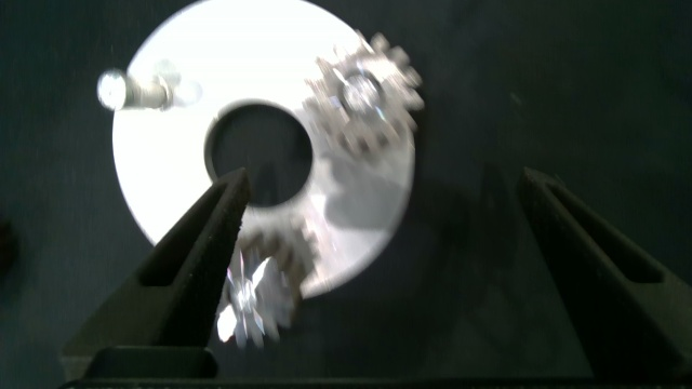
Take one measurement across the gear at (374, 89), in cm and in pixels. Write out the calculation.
True size ≈ 4.8 cm
Opposite edges: (317, 126), (409, 67)
Size in pixels = √((409 − 317)² + (126 − 67)²) = 109 px
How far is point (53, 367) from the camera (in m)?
0.20
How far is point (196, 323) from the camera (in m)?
0.08
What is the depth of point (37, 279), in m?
0.19
